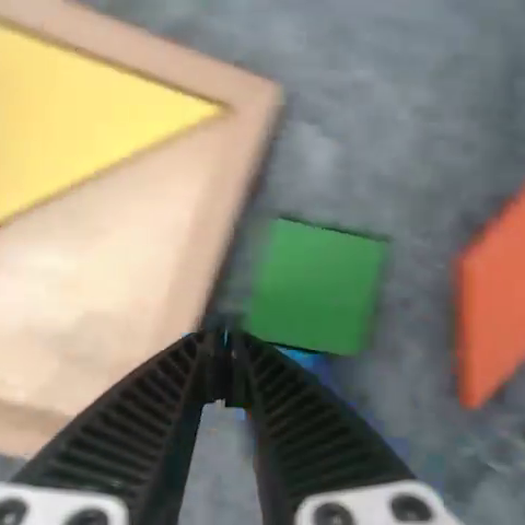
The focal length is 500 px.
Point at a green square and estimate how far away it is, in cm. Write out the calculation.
Location: (317, 287)
Opposite edges: (300, 349), (326, 227)
Size in the image = √((326 − 300)² + (349 − 227)²) = 125 px
Real size ≈ 3.6 cm
Depth = focal length × real size ÷ size in the image = 500 × 3.6 ÷ 125 = 14.4 cm
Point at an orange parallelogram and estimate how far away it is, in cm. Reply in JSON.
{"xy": [503, 296], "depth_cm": 15.0}
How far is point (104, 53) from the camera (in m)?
0.132
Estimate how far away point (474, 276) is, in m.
0.149
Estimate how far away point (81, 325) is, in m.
0.143
